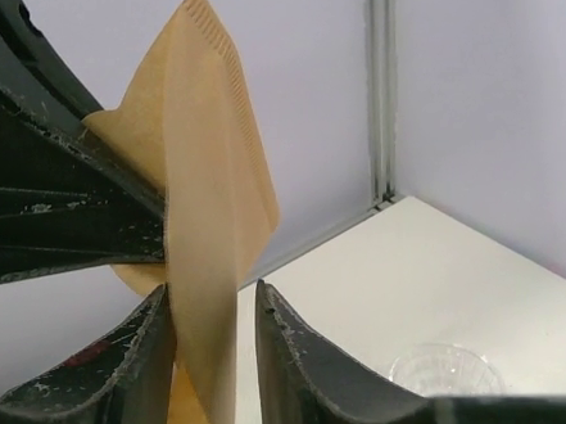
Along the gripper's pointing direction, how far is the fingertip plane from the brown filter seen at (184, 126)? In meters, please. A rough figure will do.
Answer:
approximately 0.02 meters
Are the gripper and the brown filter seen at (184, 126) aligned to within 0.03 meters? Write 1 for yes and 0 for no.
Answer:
0
